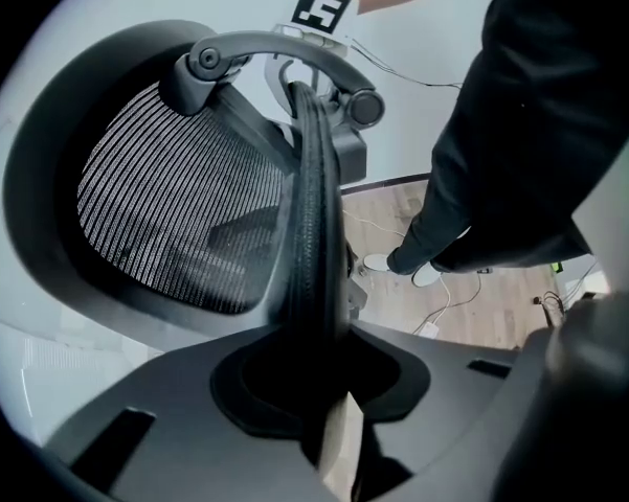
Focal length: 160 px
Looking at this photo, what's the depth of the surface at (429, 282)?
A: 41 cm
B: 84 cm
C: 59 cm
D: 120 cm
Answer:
B: 84 cm
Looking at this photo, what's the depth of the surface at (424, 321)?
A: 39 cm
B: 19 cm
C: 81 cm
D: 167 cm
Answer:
C: 81 cm
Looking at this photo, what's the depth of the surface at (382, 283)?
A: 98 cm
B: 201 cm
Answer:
A: 98 cm
